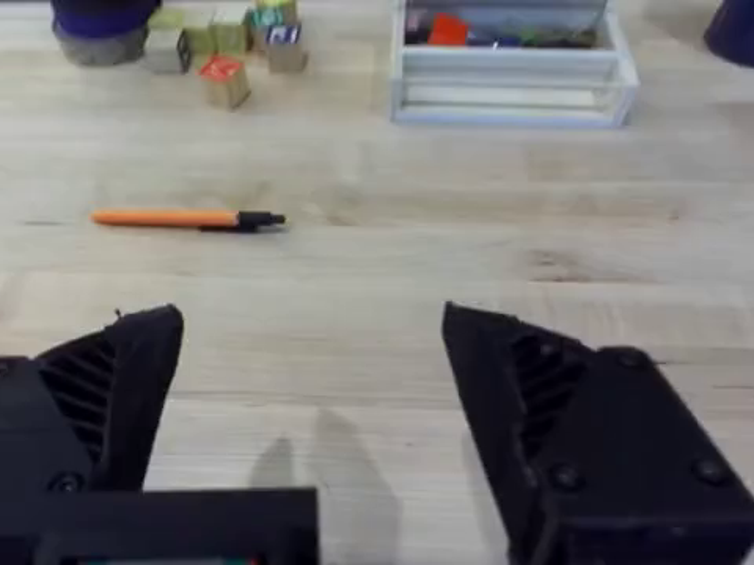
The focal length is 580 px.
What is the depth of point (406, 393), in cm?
33.9
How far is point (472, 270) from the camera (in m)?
0.386
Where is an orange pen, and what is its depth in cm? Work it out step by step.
Location: (186, 220)
Edges: (91, 219), (285, 221)
Span in pixels = sqrt((285 - 91)^2 + (221 - 219)^2) = 194 px
Actual span: about 14.6 cm
Distance from the camera = focal length * actual span / span in pixels = 580 * 14.6 / 194 = 43.6 cm
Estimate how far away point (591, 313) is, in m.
0.362
